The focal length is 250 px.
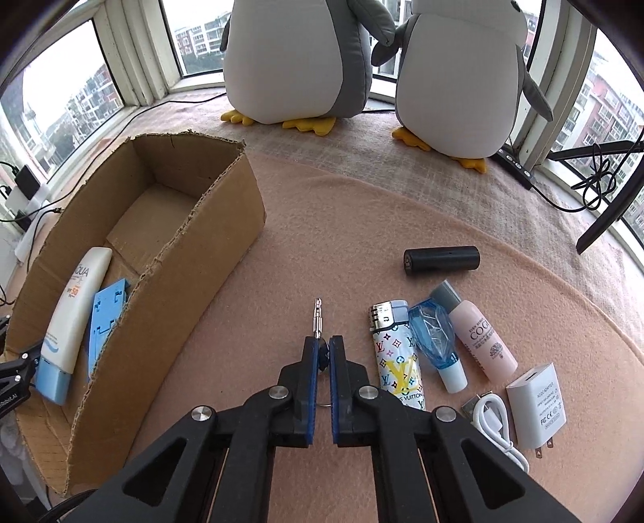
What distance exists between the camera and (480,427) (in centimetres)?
9.7

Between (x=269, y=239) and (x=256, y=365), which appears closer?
(x=256, y=365)

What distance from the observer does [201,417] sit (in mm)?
62

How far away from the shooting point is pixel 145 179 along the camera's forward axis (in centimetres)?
18.9

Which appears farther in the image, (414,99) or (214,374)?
(414,99)

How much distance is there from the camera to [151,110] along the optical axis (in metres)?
0.34

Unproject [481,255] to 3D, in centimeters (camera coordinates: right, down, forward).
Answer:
(11.8, -1.8, 15.7)

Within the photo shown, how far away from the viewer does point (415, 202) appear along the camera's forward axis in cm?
17.5

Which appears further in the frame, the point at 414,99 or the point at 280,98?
the point at 280,98

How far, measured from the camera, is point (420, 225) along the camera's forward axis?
169 mm

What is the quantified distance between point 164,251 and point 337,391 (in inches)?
3.45

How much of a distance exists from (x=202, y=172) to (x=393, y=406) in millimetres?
181

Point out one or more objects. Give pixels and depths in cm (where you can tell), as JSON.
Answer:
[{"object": "tripod leg", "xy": [608, 217]}, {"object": "key", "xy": [318, 318], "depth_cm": 14.0}, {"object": "white charger", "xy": [537, 404]}, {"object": "black cylinder", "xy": [442, 260], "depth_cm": 14.1}, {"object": "white cable", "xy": [497, 427]}, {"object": "blue bottle", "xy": [435, 342], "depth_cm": 11.9}]

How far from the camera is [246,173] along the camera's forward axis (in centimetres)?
11.9

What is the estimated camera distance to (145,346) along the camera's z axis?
0.10 m

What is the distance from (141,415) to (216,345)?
0.07 meters

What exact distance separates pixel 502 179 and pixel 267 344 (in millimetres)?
273

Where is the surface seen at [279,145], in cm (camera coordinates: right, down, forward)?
(-4.4, -13.4, 22.0)
